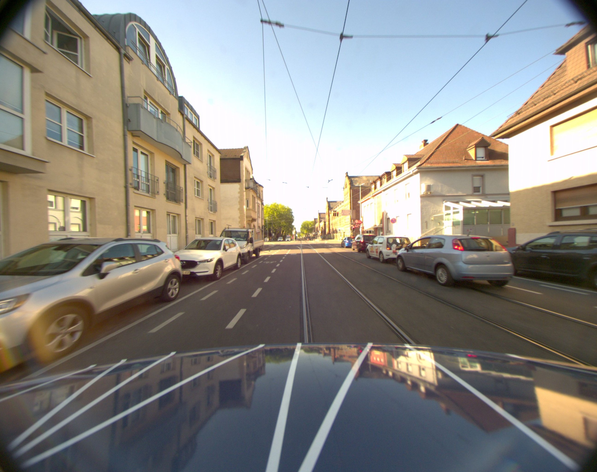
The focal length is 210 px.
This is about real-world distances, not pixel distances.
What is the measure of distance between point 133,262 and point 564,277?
37.1ft

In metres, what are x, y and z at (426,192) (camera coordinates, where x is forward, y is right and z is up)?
(19.67, 11.91, 4.28)

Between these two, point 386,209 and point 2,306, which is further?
point 386,209

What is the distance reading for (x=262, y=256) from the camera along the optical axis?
18.1m

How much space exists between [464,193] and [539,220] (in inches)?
433

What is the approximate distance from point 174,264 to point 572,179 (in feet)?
50.2

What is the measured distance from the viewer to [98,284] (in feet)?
11.2

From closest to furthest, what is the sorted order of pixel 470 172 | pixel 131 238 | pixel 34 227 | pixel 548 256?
pixel 34 227 → pixel 548 256 → pixel 131 238 → pixel 470 172

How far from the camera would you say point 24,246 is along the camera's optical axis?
532cm

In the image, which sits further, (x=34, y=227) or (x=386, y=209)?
(x=386, y=209)

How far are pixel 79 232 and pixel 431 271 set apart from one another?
11499 millimetres

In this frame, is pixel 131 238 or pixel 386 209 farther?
pixel 386 209

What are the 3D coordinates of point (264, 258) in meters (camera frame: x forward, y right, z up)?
(16.90, -2.83, -1.60)

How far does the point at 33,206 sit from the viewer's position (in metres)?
5.52

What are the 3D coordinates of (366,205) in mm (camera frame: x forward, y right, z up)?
(35574, 11359, 5606)

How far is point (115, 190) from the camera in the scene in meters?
7.97

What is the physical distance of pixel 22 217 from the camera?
5.31 metres

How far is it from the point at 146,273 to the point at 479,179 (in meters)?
26.1

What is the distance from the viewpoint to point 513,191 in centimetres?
1106

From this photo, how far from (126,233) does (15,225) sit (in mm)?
3123

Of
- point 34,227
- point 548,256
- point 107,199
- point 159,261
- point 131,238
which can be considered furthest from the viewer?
point 131,238

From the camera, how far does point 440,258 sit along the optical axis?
235 inches

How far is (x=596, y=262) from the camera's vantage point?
541 cm
